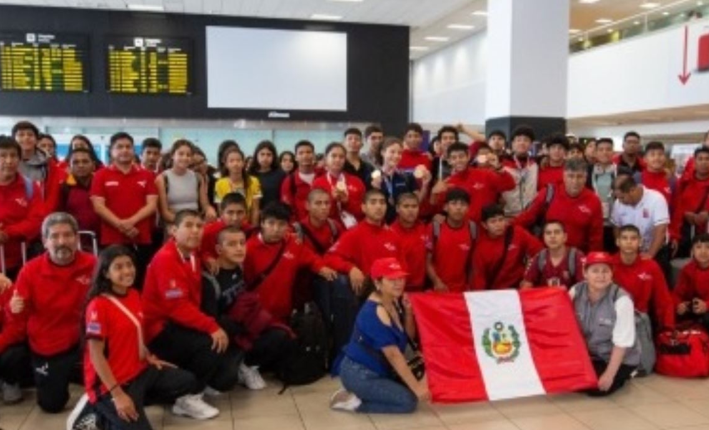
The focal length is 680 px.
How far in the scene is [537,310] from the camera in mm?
4918

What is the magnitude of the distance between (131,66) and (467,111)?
964 centimetres

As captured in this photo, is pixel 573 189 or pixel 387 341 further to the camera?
pixel 573 189

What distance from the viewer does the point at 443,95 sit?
22.3m

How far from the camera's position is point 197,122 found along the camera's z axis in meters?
15.2

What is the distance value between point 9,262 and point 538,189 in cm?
460

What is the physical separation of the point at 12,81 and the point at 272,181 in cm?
1033

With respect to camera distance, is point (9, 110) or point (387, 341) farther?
point (9, 110)

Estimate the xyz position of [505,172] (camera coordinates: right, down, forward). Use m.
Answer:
(1.39, -0.39, 6.11)

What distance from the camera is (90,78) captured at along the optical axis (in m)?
14.7

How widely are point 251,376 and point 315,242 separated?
1.15 meters

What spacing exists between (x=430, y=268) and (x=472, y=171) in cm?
111

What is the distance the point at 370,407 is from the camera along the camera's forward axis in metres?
4.51

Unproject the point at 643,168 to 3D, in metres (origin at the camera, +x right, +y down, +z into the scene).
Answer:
(3.04, -0.49, 6.83)

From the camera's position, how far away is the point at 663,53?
45.7 ft

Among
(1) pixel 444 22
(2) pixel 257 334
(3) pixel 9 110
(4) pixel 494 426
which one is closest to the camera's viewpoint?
(4) pixel 494 426

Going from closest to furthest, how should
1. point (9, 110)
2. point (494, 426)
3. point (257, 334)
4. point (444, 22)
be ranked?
point (494, 426)
point (257, 334)
point (9, 110)
point (444, 22)

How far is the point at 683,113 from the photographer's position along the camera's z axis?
15025 mm

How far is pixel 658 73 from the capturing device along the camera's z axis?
14.1m

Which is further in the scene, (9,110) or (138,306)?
(9,110)

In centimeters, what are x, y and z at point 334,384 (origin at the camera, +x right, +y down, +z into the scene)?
(-14, 126, 512)

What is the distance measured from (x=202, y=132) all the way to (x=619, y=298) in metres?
12.4

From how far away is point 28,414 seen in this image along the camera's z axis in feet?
15.4
